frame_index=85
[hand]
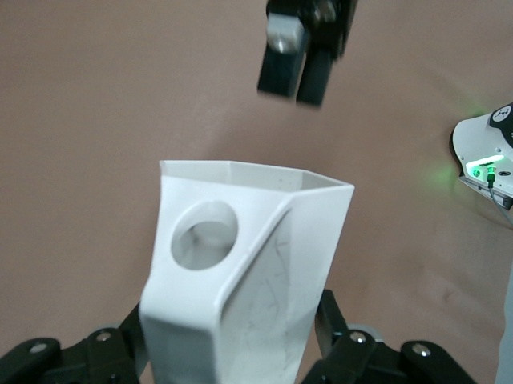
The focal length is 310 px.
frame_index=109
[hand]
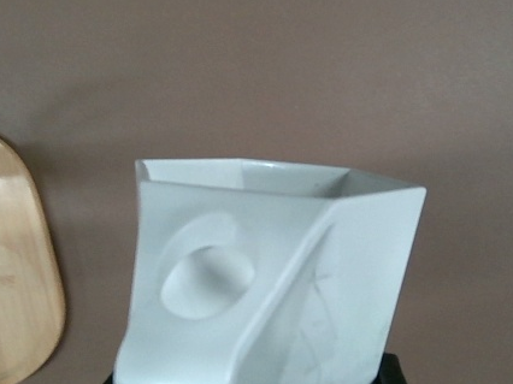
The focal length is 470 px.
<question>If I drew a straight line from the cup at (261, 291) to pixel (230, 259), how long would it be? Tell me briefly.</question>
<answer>~1.0 cm</answer>
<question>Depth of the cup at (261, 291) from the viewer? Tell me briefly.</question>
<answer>Around 9.6 cm.</answer>
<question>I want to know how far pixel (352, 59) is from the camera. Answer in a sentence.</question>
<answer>That's 40.5 cm.</answer>
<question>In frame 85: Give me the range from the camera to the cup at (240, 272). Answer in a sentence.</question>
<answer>Its depth is about 9.4 cm.</answer>
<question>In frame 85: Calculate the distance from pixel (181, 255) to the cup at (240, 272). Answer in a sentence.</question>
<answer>I'd say 2.0 cm.</answer>
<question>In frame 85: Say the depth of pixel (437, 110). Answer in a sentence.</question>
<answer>I'd estimate 76.2 cm.</answer>
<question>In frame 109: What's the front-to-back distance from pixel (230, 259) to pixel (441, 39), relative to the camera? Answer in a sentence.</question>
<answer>It's 30.9 cm deeper.</answer>
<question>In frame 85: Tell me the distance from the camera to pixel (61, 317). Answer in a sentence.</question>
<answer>I'd estimate 45.7 cm.</answer>
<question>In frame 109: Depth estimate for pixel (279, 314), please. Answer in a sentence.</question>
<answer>The depth is 10.1 cm.</answer>
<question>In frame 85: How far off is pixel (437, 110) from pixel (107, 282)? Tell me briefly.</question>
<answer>Just about 81.2 cm.</answer>
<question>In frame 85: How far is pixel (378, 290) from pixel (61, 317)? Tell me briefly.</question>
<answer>Approximately 55.1 cm.</answer>
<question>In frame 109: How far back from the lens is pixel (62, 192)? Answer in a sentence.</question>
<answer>It's 39.0 cm away.</answer>
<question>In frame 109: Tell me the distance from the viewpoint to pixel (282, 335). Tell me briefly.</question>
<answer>Maybe 10.5 cm.</answer>
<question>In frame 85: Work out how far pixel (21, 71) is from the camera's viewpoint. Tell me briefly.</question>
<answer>51.4 cm.</answer>
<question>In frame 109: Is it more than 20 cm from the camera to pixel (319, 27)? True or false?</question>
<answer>True.</answer>
